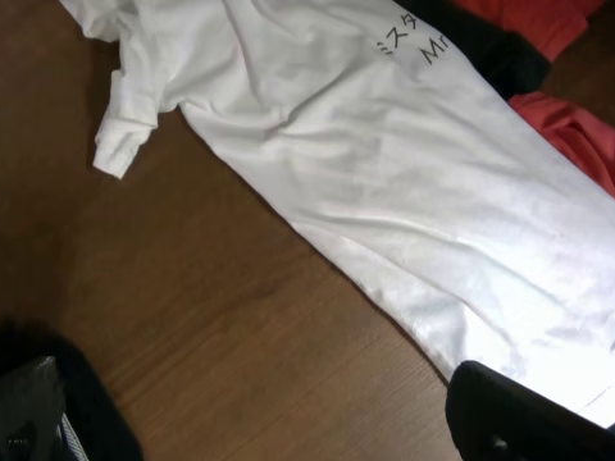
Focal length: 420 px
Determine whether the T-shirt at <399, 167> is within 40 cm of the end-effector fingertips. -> Yes.
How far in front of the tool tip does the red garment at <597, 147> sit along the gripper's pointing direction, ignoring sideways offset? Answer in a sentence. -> The axial distance from the jaws to the red garment at <597, 147> is 9.3 in.
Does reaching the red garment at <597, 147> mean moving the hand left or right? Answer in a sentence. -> Measured against the claw, the red garment at <597, 147> lies right.
